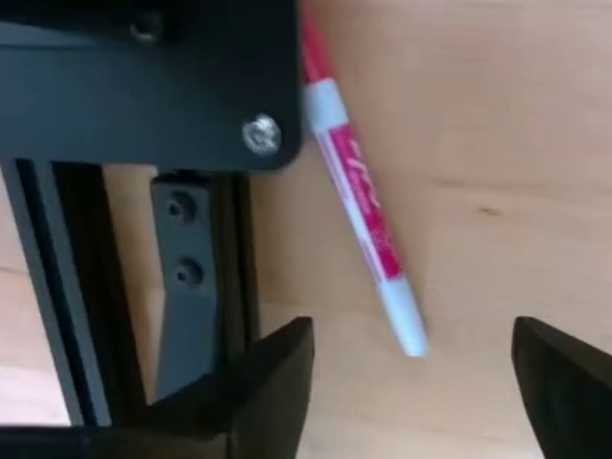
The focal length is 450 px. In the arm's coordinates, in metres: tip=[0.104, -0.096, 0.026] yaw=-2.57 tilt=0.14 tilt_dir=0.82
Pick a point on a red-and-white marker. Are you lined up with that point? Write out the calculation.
Red-and-white marker: pixel (357, 189)
Spot straight below the gripper: (405, 263)
Offset right in the picture ≈ -0.016 m
Offset up in the picture ≈ 0.025 m
Picture right, in the arm's axes = (cos(yaw), sin(yaw)) = (cos(-2.57), sin(-2.57)) = (-0.841, -0.541)
Picture up, in the arm's axes = (-sin(yaw), cos(yaw)) = (0.541, -0.841)
Move = offset right × picture right + offset up × picture up = -0.016 × (-0.841, -0.541) + 0.025 × (0.541, -0.841) = (0.027, -0.012) m
Goal = tip + move = (0.104, -0.096) + (0.027, -0.012) = (0.131, -0.108) m
Length of the move = √(0.027² + (-0.012)²) = 0.030 m
Lined up (within 0.02 m)? 0.030 ≥ 0.02, so no
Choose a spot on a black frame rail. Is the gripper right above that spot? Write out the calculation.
Black frame rail: pixel (193, 280)
Spot straight below the gripper: (405, 263)
Offset right in the picture ≈ -0.064 m
Offset up in the picture ≈ 0.001 m
Picture right, in the arm's axes = (cos(yaw), sin(yaw)) = (cos(-2.57), sin(-2.57)) = (-0.841, -0.541)
Picture up, in the arm's axes = (-sin(yaw), cos(yaw)) = (0.541, -0.841)
Move = offset right × picture right + offset up × picture up = -0.064 × (-0.841, -0.541) + 0.001 × (0.541, -0.841) = (0.054, 0.034) m
Goal = tip + move = (0.104, -0.096) + (0.054, 0.034) = (0.158, -0.062) m
Length of the move = √(0.054² + 0.034²) = 0.064 m
Lined up (within 0.02 m)? 0.064 ≥ 0.02, so no
